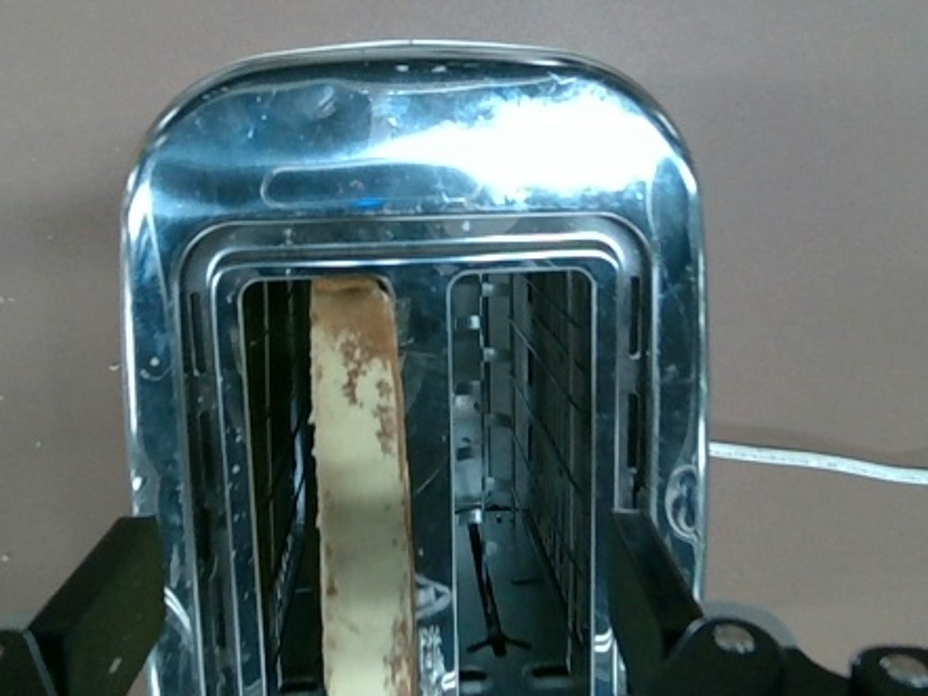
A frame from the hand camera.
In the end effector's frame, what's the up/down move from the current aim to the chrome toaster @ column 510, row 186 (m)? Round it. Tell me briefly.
0.07 metres up in the wrist view.
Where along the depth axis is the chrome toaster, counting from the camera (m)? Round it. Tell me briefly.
Approximately 0.20 metres.
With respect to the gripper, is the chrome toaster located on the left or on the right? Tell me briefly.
Looks like right.
